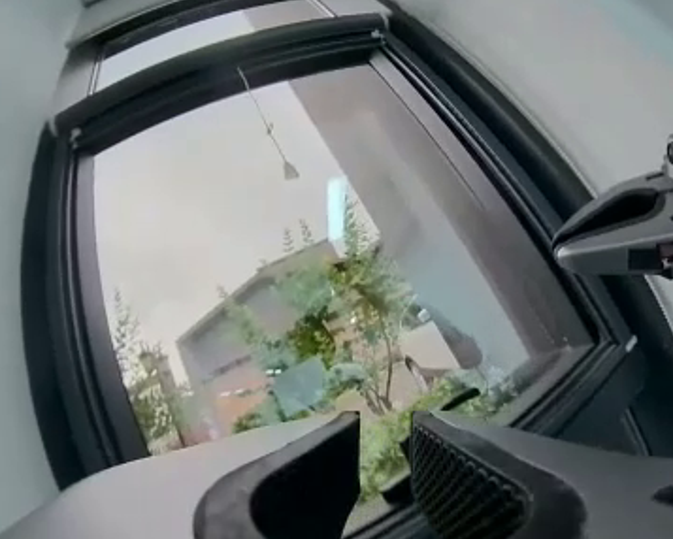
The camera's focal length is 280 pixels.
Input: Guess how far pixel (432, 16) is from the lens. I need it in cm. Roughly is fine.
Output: 45 centimeters
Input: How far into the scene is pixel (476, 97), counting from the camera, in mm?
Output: 412 millimeters
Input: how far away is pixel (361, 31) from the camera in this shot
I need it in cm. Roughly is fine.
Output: 51 centimeters
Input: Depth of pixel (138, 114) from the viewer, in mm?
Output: 481 millimeters
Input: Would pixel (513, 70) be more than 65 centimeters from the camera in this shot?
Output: no
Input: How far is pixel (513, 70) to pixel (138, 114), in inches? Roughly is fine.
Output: 27 inches
